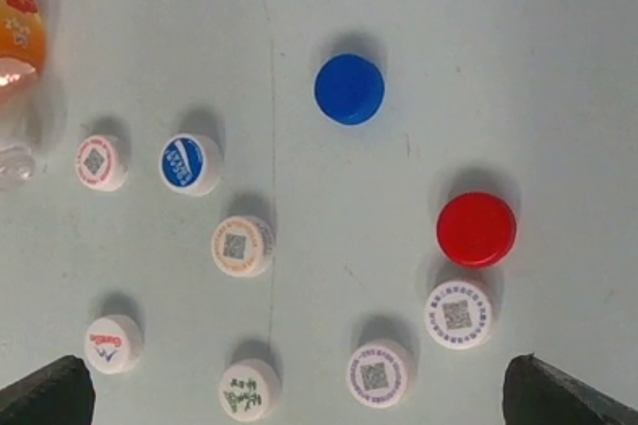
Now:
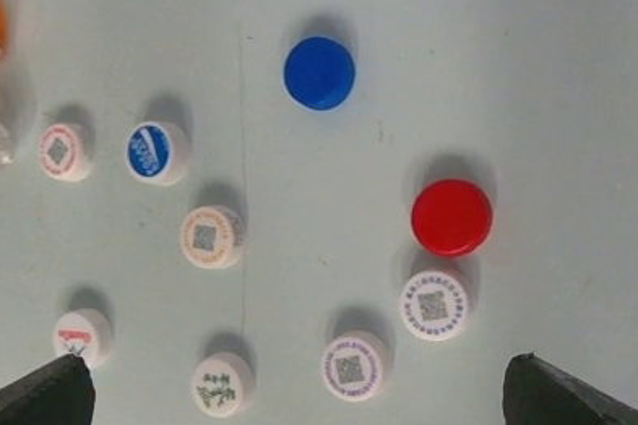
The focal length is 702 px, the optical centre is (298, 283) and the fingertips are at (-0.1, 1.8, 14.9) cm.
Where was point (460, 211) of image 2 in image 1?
[484, 223]
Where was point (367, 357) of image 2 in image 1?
[392, 364]
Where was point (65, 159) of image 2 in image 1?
[101, 169]
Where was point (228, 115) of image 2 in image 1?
[259, 128]
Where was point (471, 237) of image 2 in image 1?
[495, 249]
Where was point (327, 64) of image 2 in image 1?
[356, 80]
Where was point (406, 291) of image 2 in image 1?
[431, 300]
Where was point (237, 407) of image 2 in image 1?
[263, 412]
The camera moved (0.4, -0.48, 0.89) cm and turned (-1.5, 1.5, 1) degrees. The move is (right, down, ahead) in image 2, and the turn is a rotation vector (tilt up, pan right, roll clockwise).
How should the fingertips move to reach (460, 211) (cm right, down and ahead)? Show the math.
Same point in image 1: (484, 223)
Lens distortion: small
Corrected for the turn = (484, 223) rotated by (1.5, -1.5, -1) degrees = (464, 202)
Parallax in y = 202 - 211 = -9 px, too small to triangulate
Estimated depth ~ 27.9 cm
Right of the camera = (x - centre x) * depth / focal length = (460 - 298) * 27.9 / 702 = 6.4 cm
Down from the camera = (y - centre y) * depth / focal length = (211 - 283) * 27.9 / 702 = -2.9 cm
From the fingertips = (right, down, depth) - fingertips = (6.4, -2.9, 27.9) - (-0.1, 1.8, 14.9) = (6.5, -4.7, 13.0) cm
If I closed now, would that point be between the fingertips? no
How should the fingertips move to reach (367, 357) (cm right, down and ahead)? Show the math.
Same point in image 1: (392, 364)
Lens distortion: small
Corrected for the turn = (392, 364) rotated by (1.5, -1.5, -1) degrees = (374, 344)
Parallax in y = 344 - 357 = -13 px
Pixels from centre = 344 - 283 = 61 px
Depth = (focal length * move down - pixels from centre * move ahead) / parallax = (702 * (-0.48) - 61 * 0.89) / (-13) = (-336.96 - 54.29) / (-13) = -391.25 / (-13) = 30.1 cm
Right of the camera = (x - centre x) * depth / focal length = (367 - 298) * 30.1 / 702 = 3.0 cm
Down from the camera = (y - centre y) * depth / focal length = (357 - 283) * 30.1 / 702 = 3.2 cm
From the fingertips = (right, down, depth) - fingertips = (3.0, 3.2, 30.1) - (-0.1, 1.8, 14.9) = (3.1, 1.4, 15.2) cm
If I closed now, would that point be between the fingertips? no
